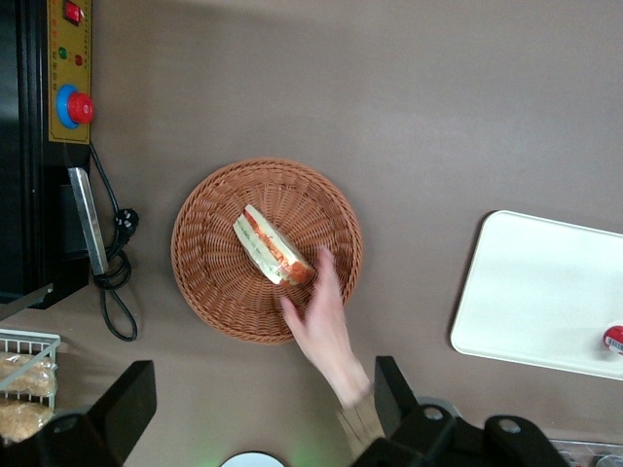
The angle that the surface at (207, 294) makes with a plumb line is 33°.
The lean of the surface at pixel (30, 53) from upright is 63°.
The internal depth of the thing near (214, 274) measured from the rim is 4.5 centimeters.
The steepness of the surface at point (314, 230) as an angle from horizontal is 1°.
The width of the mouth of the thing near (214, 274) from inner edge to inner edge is 27.3 centimeters.
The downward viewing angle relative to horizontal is 79°.
